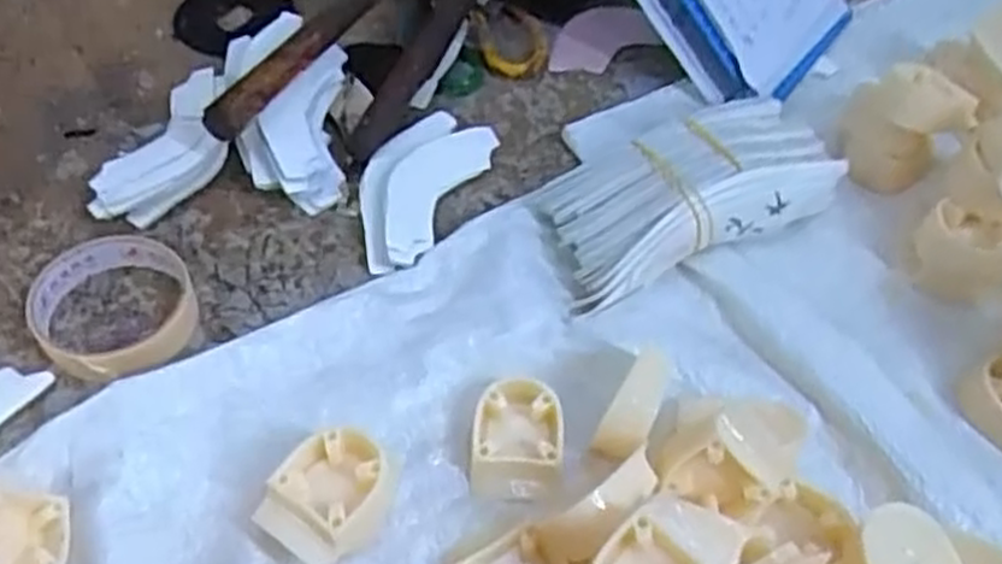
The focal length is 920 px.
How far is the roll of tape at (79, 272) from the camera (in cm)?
50.8
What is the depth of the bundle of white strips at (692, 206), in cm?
56.2
